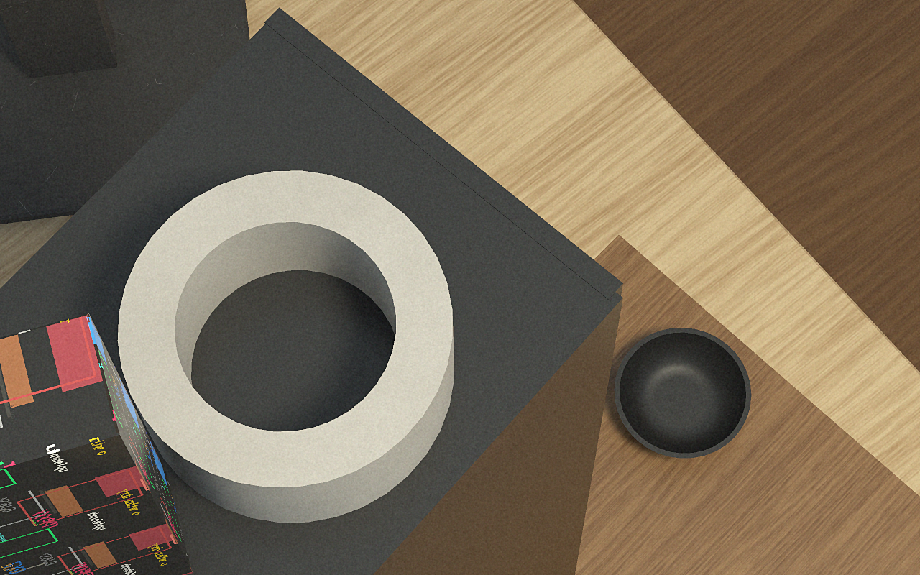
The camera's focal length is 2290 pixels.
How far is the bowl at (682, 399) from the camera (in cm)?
135.6
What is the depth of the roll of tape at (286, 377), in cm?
80.2
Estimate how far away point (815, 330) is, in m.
1.358
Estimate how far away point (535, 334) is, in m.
0.833
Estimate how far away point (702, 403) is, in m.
1.339
